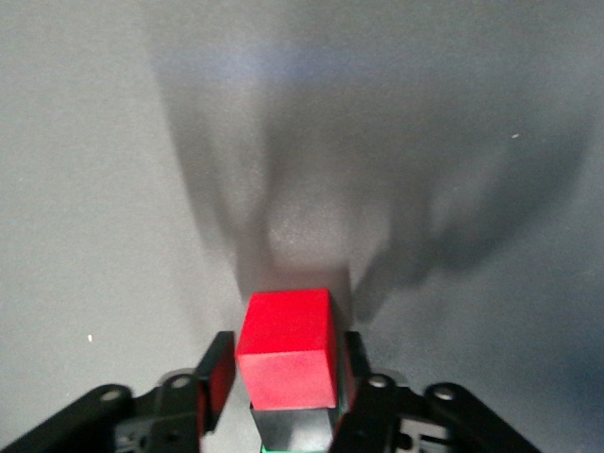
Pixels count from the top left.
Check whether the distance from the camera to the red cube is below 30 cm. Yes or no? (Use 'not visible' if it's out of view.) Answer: Yes
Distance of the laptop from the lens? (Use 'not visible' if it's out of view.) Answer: not visible
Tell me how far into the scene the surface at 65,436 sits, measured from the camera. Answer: Approximately 9.1 cm
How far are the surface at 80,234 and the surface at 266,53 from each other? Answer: Approximately 10.7 cm
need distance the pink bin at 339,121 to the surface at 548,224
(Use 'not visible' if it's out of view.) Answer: not visible
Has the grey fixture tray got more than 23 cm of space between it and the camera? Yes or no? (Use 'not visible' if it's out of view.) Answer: not visible
